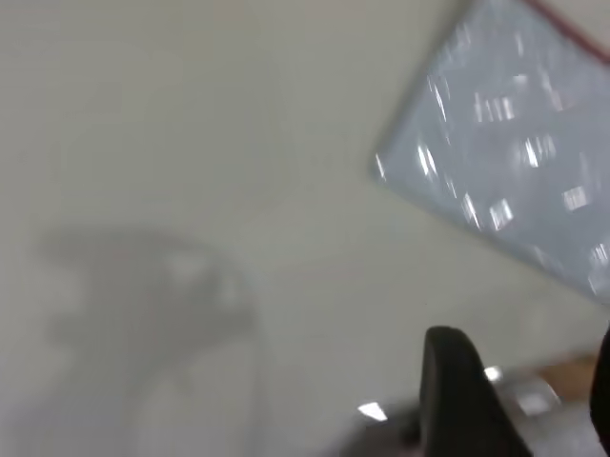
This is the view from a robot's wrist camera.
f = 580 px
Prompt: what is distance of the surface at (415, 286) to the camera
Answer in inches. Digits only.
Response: 20.5

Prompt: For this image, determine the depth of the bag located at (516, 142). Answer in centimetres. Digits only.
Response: 54.7

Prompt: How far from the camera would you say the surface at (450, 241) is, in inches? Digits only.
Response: 20.9

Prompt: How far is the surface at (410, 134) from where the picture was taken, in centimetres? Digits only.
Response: 52.0

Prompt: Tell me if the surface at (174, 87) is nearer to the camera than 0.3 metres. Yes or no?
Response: no

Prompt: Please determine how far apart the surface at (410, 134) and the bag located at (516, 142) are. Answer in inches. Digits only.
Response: 4.2

